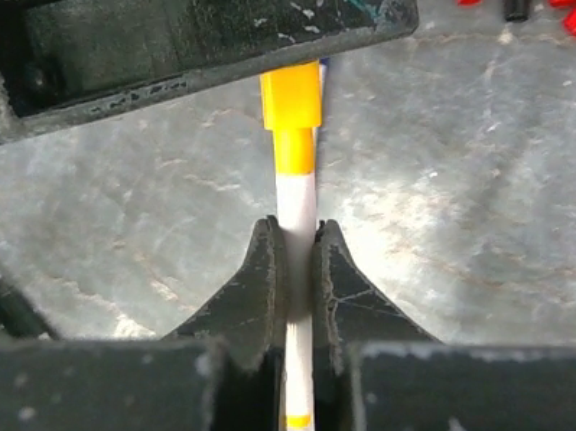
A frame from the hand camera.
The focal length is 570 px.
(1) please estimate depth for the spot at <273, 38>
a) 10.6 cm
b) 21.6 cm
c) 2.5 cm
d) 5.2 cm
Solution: a)
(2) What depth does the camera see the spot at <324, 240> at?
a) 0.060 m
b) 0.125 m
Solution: b)
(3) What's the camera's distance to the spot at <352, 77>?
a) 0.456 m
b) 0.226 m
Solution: b)
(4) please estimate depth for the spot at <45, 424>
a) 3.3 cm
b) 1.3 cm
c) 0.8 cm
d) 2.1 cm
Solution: a)
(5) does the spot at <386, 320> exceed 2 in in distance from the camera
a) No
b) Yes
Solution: b)
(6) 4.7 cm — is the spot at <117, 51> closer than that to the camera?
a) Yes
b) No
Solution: b)
